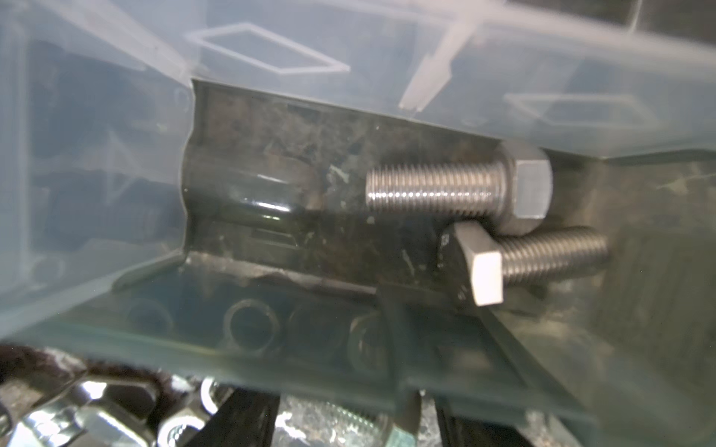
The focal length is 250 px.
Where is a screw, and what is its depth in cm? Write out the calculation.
Pixel: (503, 190)
Edge pixels: (373, 170), (551, 193)
Apparent size = sqrt((551 - 373)^2 + (193 - 170)^2) = 179 px
Physical size: about 4.9 cm
Depth = focal length * physical size / apparent size = 250 * 4.9 / 179 = 6.8 cm
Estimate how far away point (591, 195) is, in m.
0.089
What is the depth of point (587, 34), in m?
0.033
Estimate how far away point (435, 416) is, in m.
0.104
